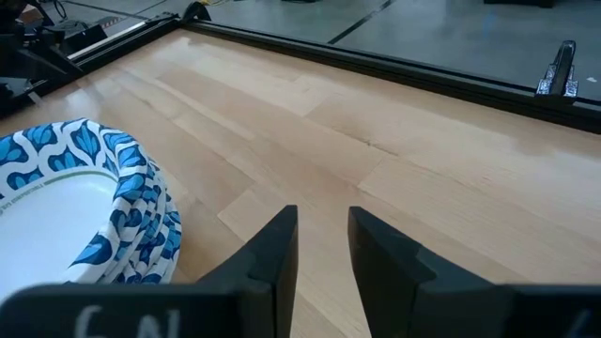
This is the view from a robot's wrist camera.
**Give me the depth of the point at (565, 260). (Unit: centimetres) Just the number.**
18.3

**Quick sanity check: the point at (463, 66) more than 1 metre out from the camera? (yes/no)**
yes

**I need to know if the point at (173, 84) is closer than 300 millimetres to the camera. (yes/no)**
no

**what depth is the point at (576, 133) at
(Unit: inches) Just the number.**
9.8

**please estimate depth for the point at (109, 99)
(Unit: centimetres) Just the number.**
50.2

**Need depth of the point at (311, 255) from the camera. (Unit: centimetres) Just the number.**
22.3

